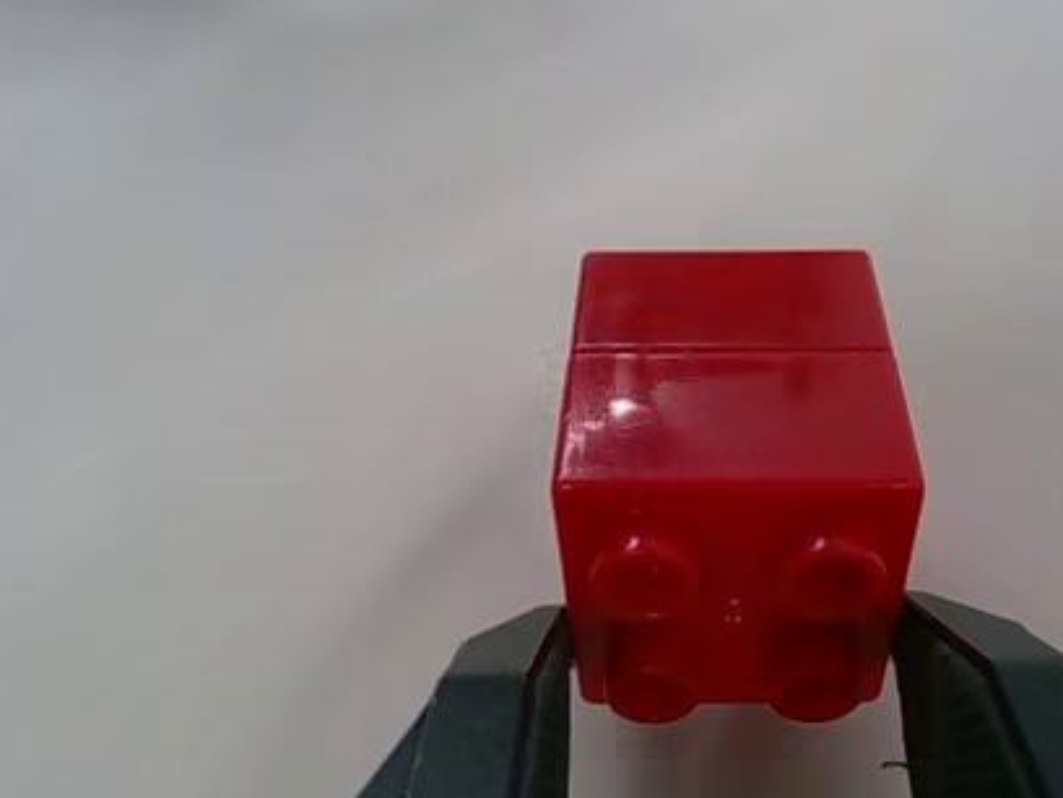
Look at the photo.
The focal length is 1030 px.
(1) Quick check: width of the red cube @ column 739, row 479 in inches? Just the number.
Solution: 1.2
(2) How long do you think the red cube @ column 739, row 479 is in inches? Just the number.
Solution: 1.9
